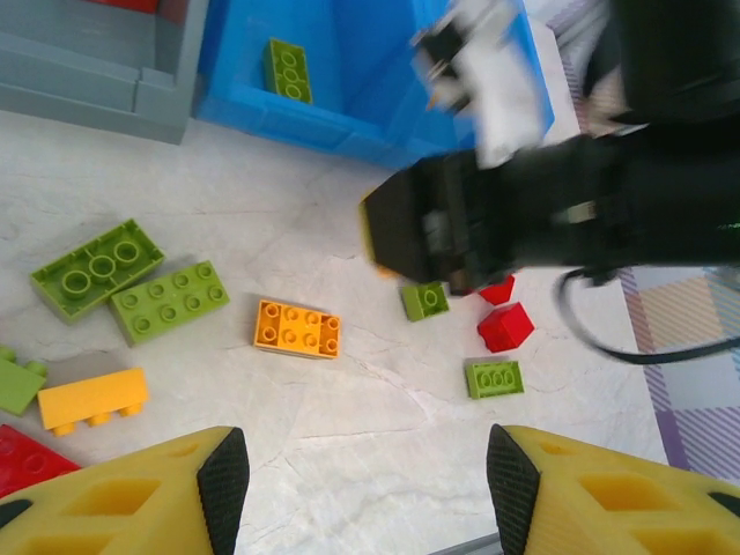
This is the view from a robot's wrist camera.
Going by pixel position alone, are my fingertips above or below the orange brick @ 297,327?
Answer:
below
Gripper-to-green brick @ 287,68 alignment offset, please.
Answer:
left 6 cm, up 6 cm
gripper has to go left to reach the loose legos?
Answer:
yep
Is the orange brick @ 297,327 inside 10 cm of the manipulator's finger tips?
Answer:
nope
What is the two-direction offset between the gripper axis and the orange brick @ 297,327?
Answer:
left 5 cm, down 10 cm
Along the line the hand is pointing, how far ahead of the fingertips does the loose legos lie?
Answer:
17 cm
